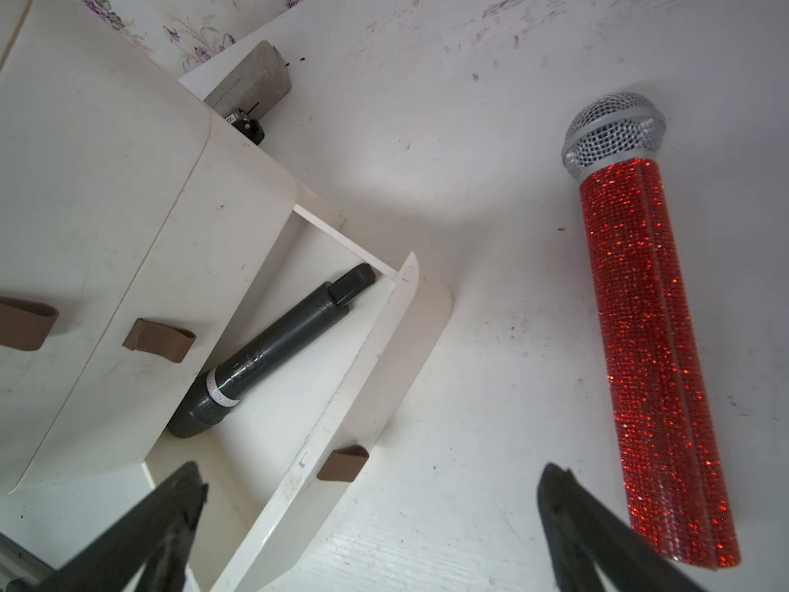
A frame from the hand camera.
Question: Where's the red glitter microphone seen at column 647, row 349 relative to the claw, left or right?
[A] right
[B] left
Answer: A

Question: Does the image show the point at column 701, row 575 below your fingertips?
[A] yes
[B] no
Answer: A

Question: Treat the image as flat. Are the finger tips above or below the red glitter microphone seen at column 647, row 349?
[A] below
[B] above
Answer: A

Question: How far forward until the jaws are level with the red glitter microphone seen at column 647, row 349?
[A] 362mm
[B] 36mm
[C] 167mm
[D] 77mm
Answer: D

